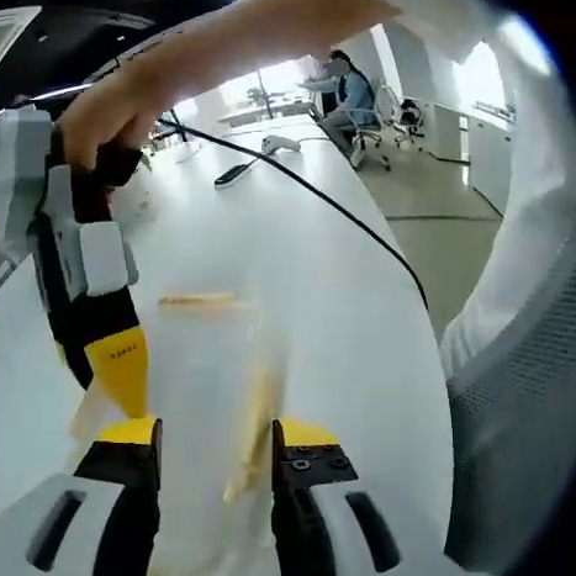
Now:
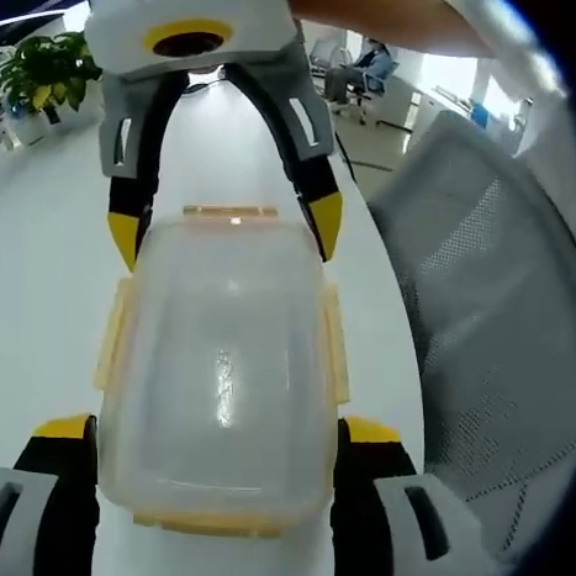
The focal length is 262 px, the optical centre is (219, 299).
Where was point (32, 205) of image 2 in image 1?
[48, 352]
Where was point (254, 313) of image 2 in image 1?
out of view
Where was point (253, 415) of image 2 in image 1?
out of view
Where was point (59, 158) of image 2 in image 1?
hidden
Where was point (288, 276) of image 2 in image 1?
out of view
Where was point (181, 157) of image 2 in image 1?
[195, 316]
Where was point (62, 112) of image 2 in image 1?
hidden
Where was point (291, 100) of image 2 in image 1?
moved
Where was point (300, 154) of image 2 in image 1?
moved
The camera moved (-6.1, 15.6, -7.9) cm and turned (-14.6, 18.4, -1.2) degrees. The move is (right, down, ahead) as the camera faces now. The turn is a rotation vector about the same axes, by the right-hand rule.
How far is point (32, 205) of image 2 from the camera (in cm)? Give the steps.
Match in image 1: (48, 352)
Lens distortion: too large to triangulate
Depth ≈ 33.1 cm
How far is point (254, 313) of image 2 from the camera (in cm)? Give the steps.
Match in image 1: out of view, so can't triangulate
Depth ≈ 15.0 cm
